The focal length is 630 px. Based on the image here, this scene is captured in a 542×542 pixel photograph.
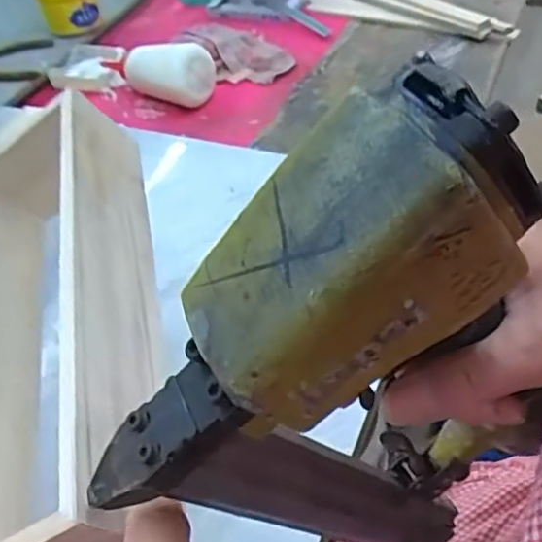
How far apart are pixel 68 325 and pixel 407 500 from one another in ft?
0.576

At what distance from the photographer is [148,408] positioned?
0.697 feet

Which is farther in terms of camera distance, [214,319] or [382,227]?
[214,319]

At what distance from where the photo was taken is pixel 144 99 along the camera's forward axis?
77.1 cm

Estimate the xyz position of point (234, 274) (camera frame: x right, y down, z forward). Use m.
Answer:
(-0.010, 0.001, 0.183)

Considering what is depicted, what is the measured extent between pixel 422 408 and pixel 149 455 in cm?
9.3

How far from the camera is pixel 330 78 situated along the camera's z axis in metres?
0.759

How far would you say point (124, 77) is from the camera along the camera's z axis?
0.794 m

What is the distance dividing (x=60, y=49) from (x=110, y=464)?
2.556ft

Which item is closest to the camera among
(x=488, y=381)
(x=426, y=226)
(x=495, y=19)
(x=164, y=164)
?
(x=426, y=226)

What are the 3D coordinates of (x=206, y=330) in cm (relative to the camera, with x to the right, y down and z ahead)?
(-1.9, 1.7, 18.4)

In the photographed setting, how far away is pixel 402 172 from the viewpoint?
15.8 centimetres

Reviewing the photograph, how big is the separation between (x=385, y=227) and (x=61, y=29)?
0.867m

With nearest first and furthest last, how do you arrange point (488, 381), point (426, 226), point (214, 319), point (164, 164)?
point (426, 226) → point (214, 319) → point (488, 381) → point (164, 164)

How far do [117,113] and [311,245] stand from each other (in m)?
0.654

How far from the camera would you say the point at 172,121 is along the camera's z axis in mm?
739

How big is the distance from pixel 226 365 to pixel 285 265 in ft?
0.105

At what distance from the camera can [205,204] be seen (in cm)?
59.2

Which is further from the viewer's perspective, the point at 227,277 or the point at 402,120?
the point at 227,277

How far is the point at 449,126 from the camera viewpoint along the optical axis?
16.0 centimetres

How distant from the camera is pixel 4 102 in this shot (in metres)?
0.773

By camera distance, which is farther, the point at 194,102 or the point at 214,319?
the point at 194,102

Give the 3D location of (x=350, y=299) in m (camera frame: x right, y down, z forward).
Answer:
(0.020, 0.007, 0.161)
